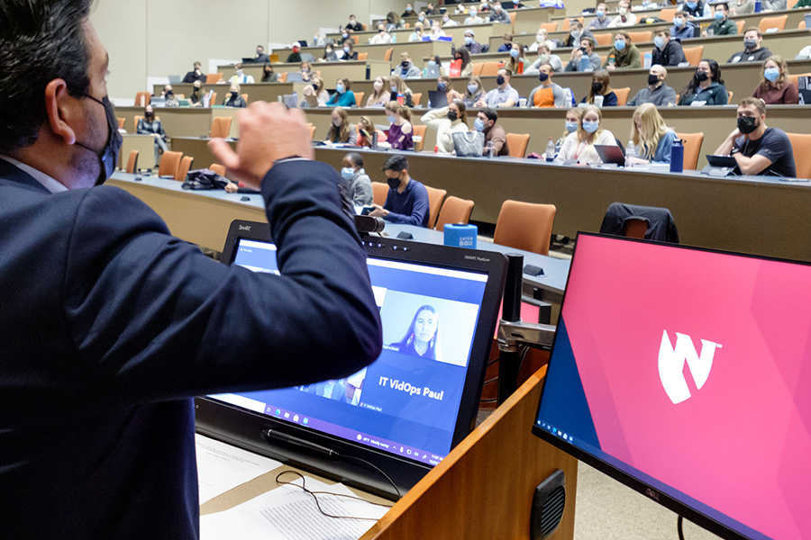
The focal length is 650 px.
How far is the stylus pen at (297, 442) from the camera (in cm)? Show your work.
Edges: (264, 432), (339, 453)
True span parallel to the image plane ≈ 11.6 cm
Span in the image = sqrt((339 - 264)^2 + (453 - 432)^2) = 78 px
Depth = focal length * true span / span in the image = 650 * 11.6 / 78 = 96.7 cm
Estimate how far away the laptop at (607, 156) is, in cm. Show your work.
Edges: (594, 144), (624, 165)
True span parallel to the image plane ≈ 28.6 cm
Span in the image = sqrt((624 - 594)^2 + (165 - 144)^2) = 37 px
Depth = focal length * true span / span in the image = 650 * 28.6 / 37 = 502.4 cm
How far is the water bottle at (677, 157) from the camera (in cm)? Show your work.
Edges: (677, 138), (676, 172)
True span parallel to the image plane ≈ 23.7 cm
Span in the image = sqrt((677 - 676)^2 + (172 - 138)^2) = 34 px
Depth = focal length * true span / span in the image = 650 * 23.7 / 34 = 453.1 cm
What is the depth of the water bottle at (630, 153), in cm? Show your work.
Edges: (630, 140), (630, 167)
True span parallel to the image plane ≈ 21.4 cm
Span in the image = 167 - 140 = 27 px
Depth = focal length * true span / span in the image = 650 * 21.4 / 27 = 515.2 cm
